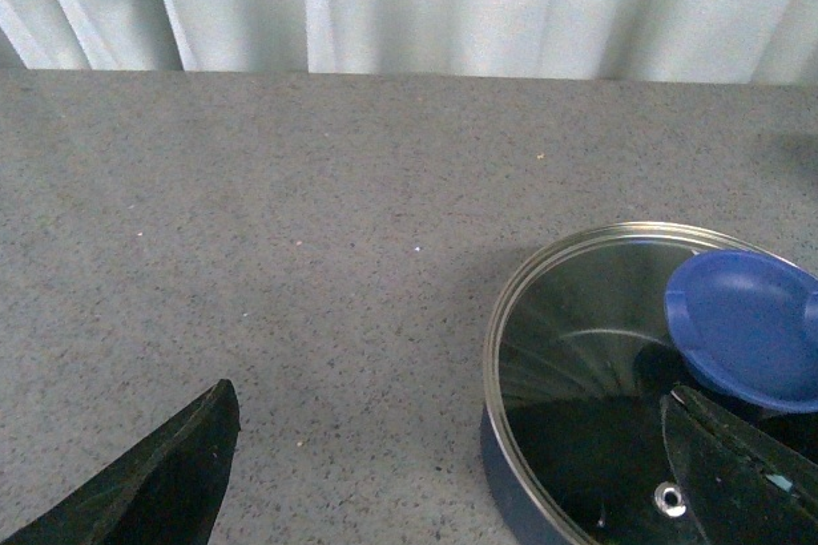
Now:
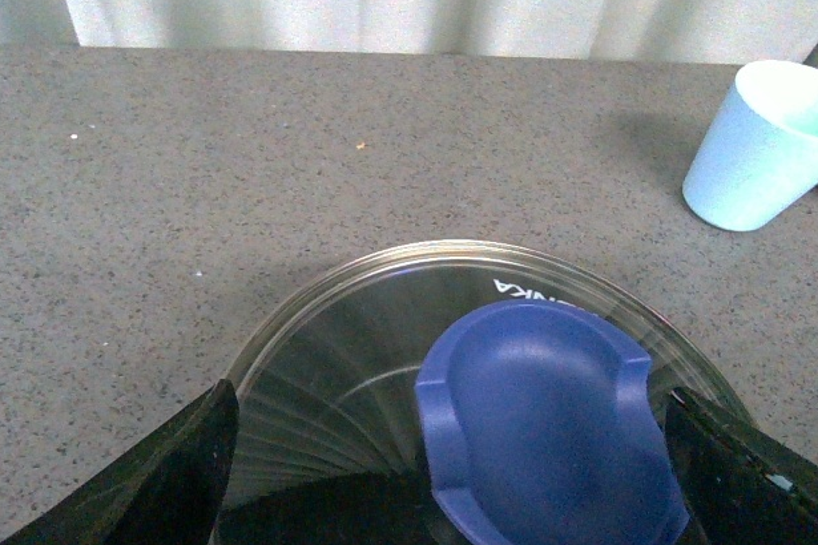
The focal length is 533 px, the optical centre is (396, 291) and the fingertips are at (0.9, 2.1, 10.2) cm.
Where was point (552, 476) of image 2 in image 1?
[758, 353]
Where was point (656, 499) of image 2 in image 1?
out of view
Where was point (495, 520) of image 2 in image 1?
[722, 370]
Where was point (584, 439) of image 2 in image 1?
[779, 336]
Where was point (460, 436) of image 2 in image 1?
[695, 325]
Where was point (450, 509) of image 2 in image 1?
[695, 358]
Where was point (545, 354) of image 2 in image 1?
[749, 285]
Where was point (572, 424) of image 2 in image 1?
[770, 327]
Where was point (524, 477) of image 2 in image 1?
[738, 353]
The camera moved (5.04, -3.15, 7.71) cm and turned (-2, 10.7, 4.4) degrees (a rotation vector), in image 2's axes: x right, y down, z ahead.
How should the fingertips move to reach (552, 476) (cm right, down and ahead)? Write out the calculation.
Same point in image 1: (758, 353)
Lens distortion: small
Corrected for the turn = (758, 353) rotated by (2, -10.7, -4.4) degrees = (629, 307)
Shift in y = 307 - 476 = -169 px
Pixels from centre = 307 - 291 = 16 px
Depth = (focal length * move down - pixels from centre * move ahead) / shift = (533 * (-3.15) - 16 * 7.71) / (-169) = (-1678.95 - 123.36) / (-169) = -1802.31 / (-169) = 10.7 cm
Right of the camera = (x - centre x) * depth / focal length = (552 - 396) * 10.7 / 533 = 3.1 cm
Down from the camera = (y - centre y) * depth / focal length = (476 - 291) * 10.7 / 533 = 3.7 cm
Offset = (right, down, depth) - fingertips = (3.1, 3.7, 10.7) - (0.9, 2.1, 10.2) = (2.2, 1.6, 0.5) cm
Is that point where the fingertips would close? maybe
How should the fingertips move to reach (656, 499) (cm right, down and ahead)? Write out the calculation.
Same point in image 1: out of view, so can't triangulate
Depth ~ 10.1 cm
Right of the camera = (x - centre x) * depth / focal length = (656 - 396) * 10.1 / 533 = 4.9 cm
Down from the camera = (y - centre y) * depth / focal length = (499 - 291) * 10.1 / 533 = 3.9 cm
Offset = (right, down, depth) - fingertips = (4.9, 3.9, 10.1) - (0.9, 2.1, 10.2) = (4.0, 1.8, -0.1) cm
Is that point where the fingertips would close? maybe
